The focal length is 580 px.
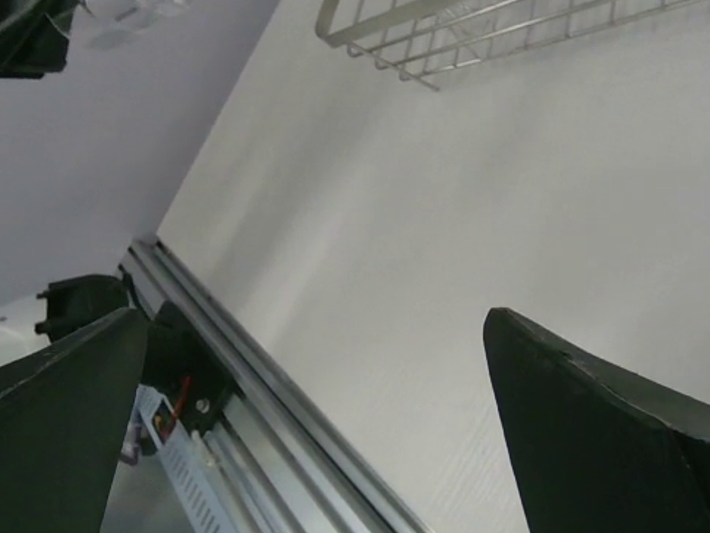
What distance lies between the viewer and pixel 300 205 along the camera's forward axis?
57.0 cm

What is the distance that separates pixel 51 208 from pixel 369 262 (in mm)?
532

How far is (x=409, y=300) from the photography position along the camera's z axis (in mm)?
429

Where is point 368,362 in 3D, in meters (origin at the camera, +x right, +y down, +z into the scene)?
(0.010, 0.072, 0.438)

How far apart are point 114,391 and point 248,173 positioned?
57.0 centimetres

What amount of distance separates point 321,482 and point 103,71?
0.62 m

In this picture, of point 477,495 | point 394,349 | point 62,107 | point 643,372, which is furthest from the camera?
point 62,107

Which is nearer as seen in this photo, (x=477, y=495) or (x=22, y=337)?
(x=477, y=495)

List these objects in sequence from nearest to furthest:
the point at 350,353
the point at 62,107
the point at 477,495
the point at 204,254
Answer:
the point at 477,495
the point at 350,353
the point at 204,254
the point at 62,107

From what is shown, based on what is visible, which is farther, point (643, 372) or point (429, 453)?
point (429, 453)

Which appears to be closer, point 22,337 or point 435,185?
point 435,185

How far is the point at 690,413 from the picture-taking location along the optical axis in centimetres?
8.5

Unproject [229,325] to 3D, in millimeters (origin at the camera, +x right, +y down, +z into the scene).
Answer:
(-130, 61, 589)

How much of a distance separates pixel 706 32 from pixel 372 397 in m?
0.31

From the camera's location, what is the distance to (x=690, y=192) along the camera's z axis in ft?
1.02

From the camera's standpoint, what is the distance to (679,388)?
0.941 feet

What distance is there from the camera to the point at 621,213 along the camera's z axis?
0.34 m

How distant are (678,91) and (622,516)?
322 mm

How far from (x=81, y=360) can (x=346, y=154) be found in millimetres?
458

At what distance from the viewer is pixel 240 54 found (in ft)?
2.77

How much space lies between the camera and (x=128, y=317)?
0.14 meters

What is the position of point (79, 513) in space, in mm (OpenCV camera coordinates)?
(-53, 47, 109)

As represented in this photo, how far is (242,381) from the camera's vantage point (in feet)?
1.76
